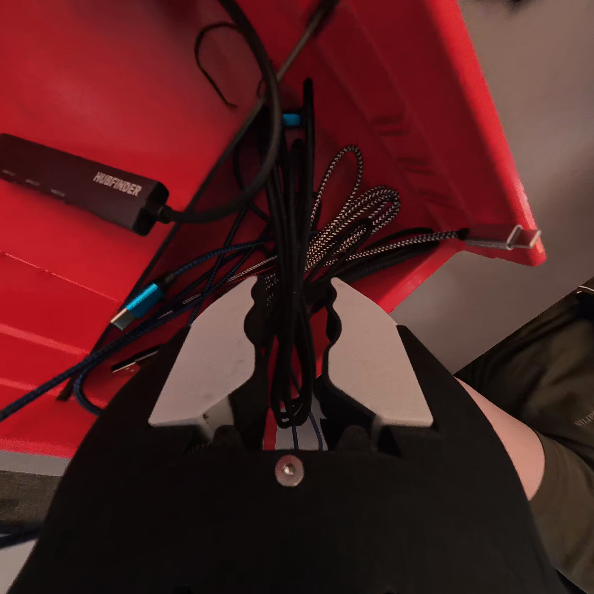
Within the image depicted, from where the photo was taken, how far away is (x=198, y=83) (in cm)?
13.3

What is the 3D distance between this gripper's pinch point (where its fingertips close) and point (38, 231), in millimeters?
158

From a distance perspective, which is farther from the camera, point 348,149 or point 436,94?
point 348,149

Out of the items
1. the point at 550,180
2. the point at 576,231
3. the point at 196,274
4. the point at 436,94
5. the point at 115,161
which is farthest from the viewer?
the point at 576,231

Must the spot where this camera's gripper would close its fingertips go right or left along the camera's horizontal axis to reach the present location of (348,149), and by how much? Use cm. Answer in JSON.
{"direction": "right", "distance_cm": 3.0}

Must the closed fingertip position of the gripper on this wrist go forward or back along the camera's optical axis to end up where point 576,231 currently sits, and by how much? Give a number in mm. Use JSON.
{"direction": "forward", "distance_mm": 113}

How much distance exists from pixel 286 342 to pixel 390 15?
0.14 meters

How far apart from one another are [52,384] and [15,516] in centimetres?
249.0

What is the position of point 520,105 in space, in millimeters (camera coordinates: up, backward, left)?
(137, -178, -159)

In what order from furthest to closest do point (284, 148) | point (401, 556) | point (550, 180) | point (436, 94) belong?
point (550, 180)
point (284, 148)
point (436, 94)
point (401, 556)

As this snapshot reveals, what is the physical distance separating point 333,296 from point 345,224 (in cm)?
7.2

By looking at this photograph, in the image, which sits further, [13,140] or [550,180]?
[550,180]

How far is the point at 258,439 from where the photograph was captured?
177 mm

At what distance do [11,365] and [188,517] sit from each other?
0.14m

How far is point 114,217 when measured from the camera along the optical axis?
0.310ft

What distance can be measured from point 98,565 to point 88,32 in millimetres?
193

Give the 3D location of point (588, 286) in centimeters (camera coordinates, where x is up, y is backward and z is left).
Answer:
(1.4, -33.5, -39.3)

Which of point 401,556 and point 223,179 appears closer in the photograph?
point 401,556

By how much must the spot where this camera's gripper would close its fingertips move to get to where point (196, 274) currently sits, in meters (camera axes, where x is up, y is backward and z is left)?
(0.007, -0.041, 0.074)

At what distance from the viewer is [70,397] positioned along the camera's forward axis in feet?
0.42

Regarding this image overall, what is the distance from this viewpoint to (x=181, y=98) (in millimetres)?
135

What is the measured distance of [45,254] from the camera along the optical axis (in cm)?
15.7

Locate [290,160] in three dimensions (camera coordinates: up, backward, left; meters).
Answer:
(0.067, -0.123, 0.003)

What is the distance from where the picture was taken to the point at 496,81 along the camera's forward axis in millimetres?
166

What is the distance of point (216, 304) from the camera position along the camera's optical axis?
10.4 centimetres

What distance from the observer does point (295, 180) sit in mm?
128

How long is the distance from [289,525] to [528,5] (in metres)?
0.28
